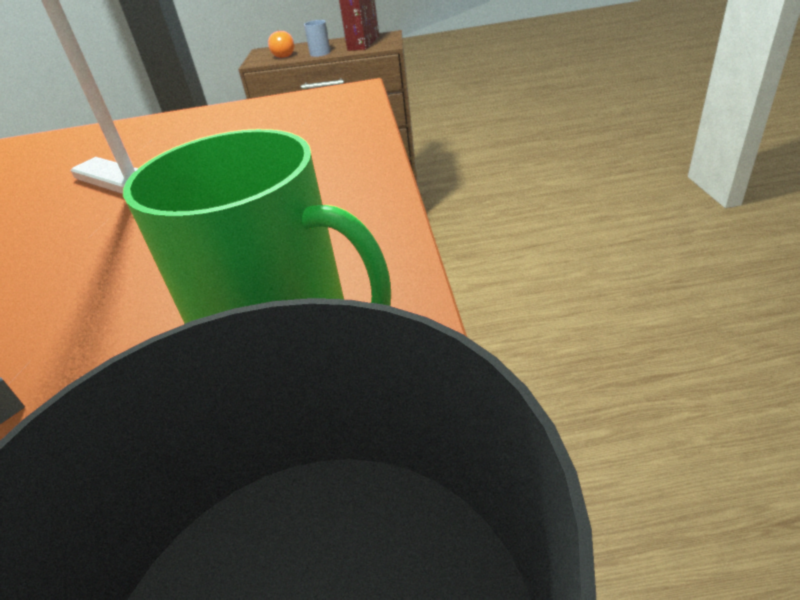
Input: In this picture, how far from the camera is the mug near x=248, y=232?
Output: 0.236 meters
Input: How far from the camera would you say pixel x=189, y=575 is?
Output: 0.223 meters
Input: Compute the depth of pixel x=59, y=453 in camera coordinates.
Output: 0.183 meters
